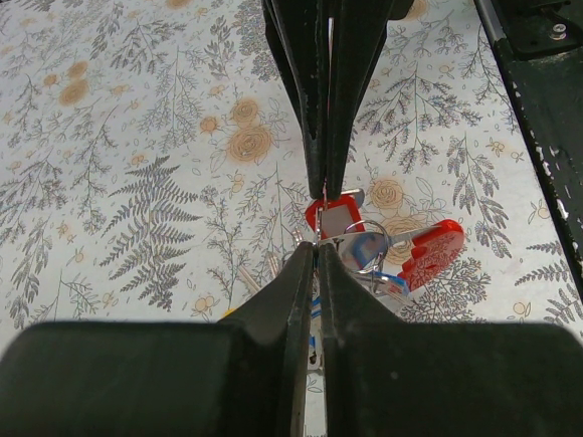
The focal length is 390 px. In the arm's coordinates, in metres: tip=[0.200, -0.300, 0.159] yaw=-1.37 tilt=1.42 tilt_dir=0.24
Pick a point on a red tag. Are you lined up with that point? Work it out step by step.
Red tag: pixel (343, 213)
Spot straight below the gripper: (366, 332)
Error right in the image ≈ 0.011 m (as if seen from straight overhead; perspective puts the point's pixel left of the landing spot)
Error up in the image ≈ 0.016 m
Image right, in the arm's axes = (cos(yaw), sin(yaw)) = (cos(-1.37), sin(-1.37)) = (0.199, -0.980)
Image up, in the arm's axes = (-sin(yaw), cos(yaw)) = (0.980, 0.199)
Move = error right × image right + error up × image up = 0.011 × (0.199, -0.980) + 0.016 × (0.980, 0.199) = (0.018, -0.008) m
Target = tip + move = (0.200, -0.300) + (0.018, -0.008) = (0.218, -0.308) m
Length of the move = √(0.018² + (-0.008)²) = 0.01970 m
Lined up (within 0.02 m)? 0.01970 < 0.02, so yes
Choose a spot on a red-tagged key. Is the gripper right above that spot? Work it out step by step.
Red-tagged key: pixel (436, 246)
Spot straight below the gripper: (366, 332)
Error right in the image ≈ 0.049 m
Error up in the image ≈ 0.014 m
Image right, in the arm's axes = (cos(yaw), sin(yaw)) = (cos(-1.37), sin(-1.37)) = (0.199, -0.980)
Image up, in the arm's axes = (-sin(yaw), cos(yaw)) = (0.980, 0.199)
Move = error right × image right + error up × image up = 0.049 × (0.199, -0.980) + 0.014 × (0.980, 0.199) = (0.023, -0.045) m
Target = tip + move = (0.200, -0.300) + (0.023, -0.045) = (0.223, -0.345) m
Length of the move = √(0.023² + (-0.045)²) = 0.051 m
Lined up (within 0.02 m)? 0.051 ≥ 0.02, so no
